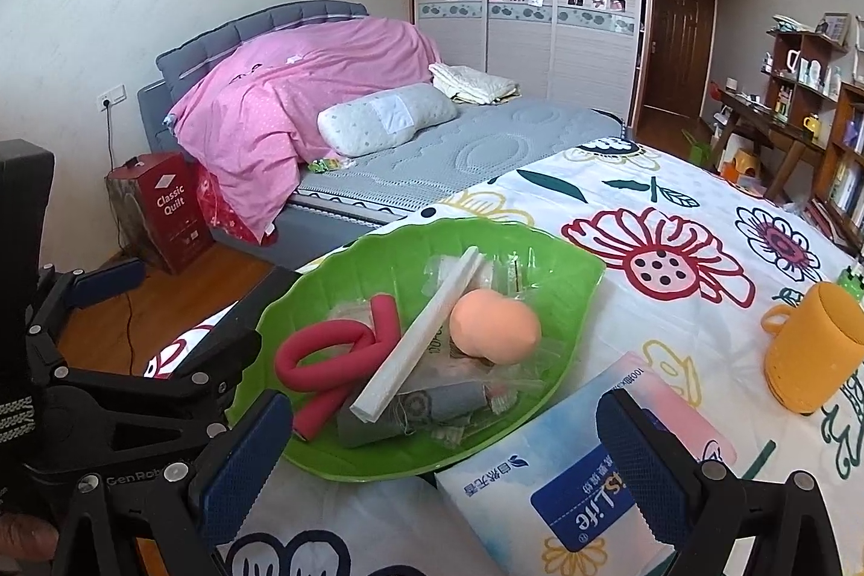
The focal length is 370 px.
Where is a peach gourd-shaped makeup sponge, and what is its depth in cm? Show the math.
Position in the image: (496, 328)
Opposite edges: (484, 357), (507, 297)
Apparent span = sqrt((507 - 484)^2 + (357 - 297)^2) = 64 px
Real span ≈ 3.2 cm
Distance from the camera = focal length * real span / apparent span = 370 * 3.2 / 64 = 18.5 cm
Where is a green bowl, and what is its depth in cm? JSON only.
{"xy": [563, 274], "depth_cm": 25.1}
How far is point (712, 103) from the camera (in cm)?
330.7
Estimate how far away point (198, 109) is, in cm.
126.2
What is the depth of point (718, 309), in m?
0.26
